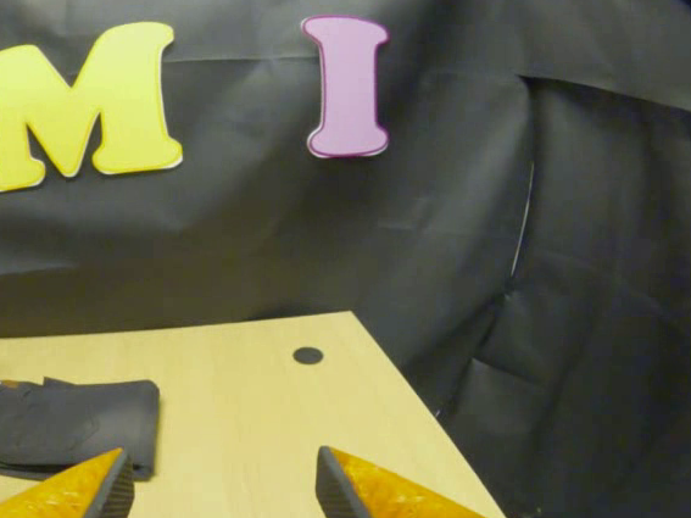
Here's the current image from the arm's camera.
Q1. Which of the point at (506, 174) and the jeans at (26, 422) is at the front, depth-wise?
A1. jeans at (26, 422)

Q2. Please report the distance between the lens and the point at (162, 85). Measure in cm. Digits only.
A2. 52.7

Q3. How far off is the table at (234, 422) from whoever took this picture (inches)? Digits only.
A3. 19.3

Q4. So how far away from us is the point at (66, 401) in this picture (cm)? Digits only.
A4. 40.7

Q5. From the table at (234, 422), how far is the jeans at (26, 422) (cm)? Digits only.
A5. 30.1

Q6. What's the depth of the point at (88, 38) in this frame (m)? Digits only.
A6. 0.445

